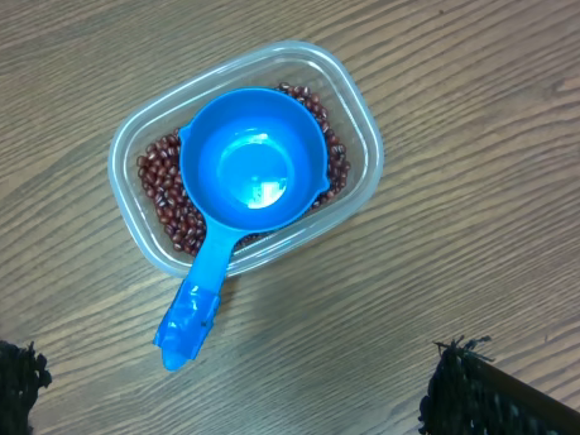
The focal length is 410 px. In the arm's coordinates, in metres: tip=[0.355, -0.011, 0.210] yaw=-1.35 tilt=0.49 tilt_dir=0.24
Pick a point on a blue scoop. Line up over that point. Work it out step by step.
Blue scoop: pixel (254, 154)
Going straight down, the gripper lands at: (242, 283)
Error right in the image ≈ 0.007 m
Error up in the image ≈ 0.088 m
Image right, in the arm's axes = (cos(yaw), sin(yaw)) = (cos(-1.35), sin(-1.35)) = (0.219, -0.976)
Image up, in the arm's axes = (-sin(yaw), cos(yaw)) = (0.976, 0.219)
Move = error right * image right + error up * image up = 0.007 * (0.219, -0.976) + 0.088 * (0.976, 0.219) = (0.087, 0.012) m
New position = tip + move = (0.355, -0.011) + (0.087, 0.012) = (0.442, 0.001) m
Length of the move = sqrt(0.087^2 + 0.012^2) = 0.088 m
Lined up before the move (within 0.02 m)? 0.088 >= 0.02, so no
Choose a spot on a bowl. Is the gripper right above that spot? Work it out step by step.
Bowl: pixel (293, 62)
Going straight down, the gripper lands at: (242, 283)
Error right in the image ≈ 0.032 m
Error up in the image ≈ 0.142 m
Image right, in the arm's axes = (cos(yaw), sin(yaw)) = (cos(-1.35), sin(-1.35)) = (0.219, -0.976)
Image up, in the arm's axes = (-sin(yaw), cos(yaw)) = (0.976, 0.219)
Move = error right * image right + error up * image up = 0.032 * (0.219, -0.976) + 0.142 * (0.976, 0.219) = (0.146, 0.000) m
New position = tip + move = (0.355, -0.011) + (0.146, 0.000) = (0.501, -0.011) m
Length of the move = sqrt(0.146^2 + 0.000^2) = 0.146 m
Lined up (within 0.02 m)? 0.146 >= 0.02, so no
